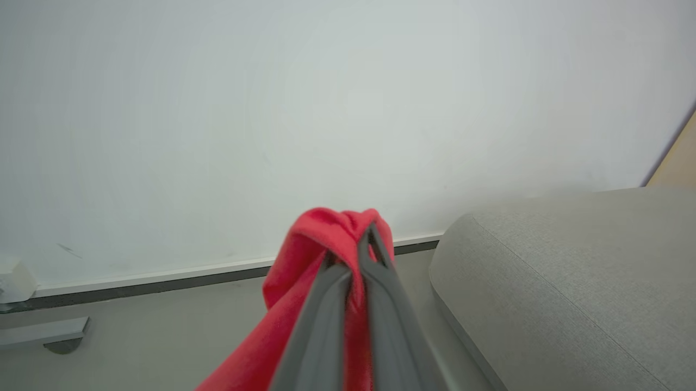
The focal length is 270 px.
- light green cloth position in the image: Not in this picture.
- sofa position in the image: column 571, row 260
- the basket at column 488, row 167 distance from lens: Not in this picture.
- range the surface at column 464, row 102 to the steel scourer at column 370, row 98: Not in frame.
